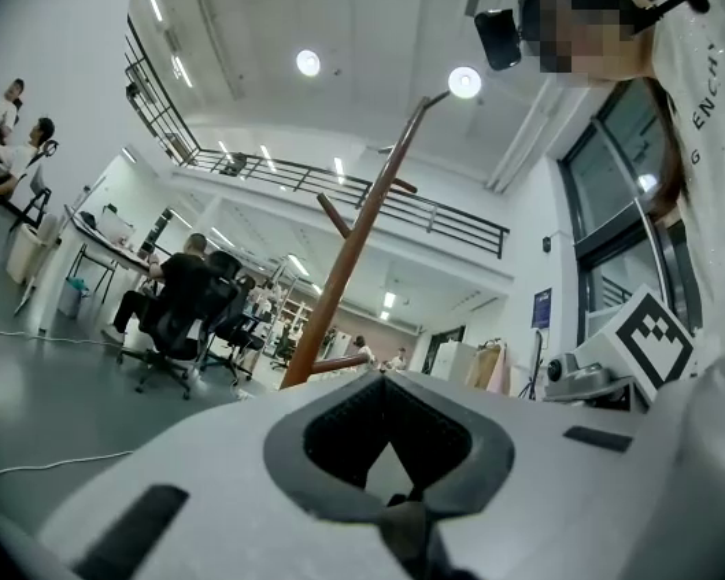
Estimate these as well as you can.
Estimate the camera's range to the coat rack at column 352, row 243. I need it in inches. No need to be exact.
13 in
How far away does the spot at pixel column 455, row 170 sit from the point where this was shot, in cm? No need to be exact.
371 cm
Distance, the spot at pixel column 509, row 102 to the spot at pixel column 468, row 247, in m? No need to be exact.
2.86 m
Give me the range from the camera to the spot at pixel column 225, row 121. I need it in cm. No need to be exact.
403 cm
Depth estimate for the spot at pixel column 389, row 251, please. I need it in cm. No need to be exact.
311 cm
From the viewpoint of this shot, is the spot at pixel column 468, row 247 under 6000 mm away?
yes
